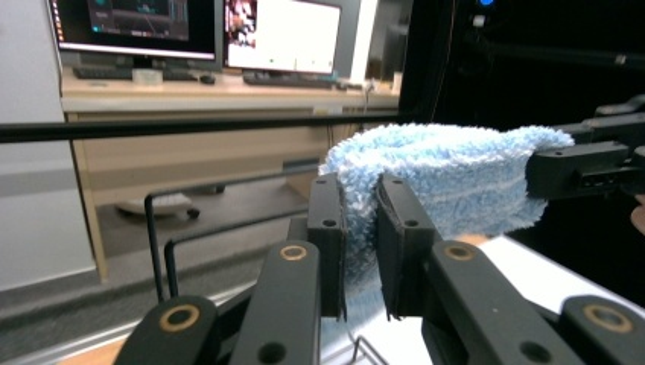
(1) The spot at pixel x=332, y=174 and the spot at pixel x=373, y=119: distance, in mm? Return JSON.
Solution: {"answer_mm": 1269}
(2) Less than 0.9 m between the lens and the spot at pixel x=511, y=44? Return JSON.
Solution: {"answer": false}
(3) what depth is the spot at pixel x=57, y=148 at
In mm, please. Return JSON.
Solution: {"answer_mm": 1034}
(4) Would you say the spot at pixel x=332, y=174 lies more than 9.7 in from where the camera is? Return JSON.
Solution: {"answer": false}
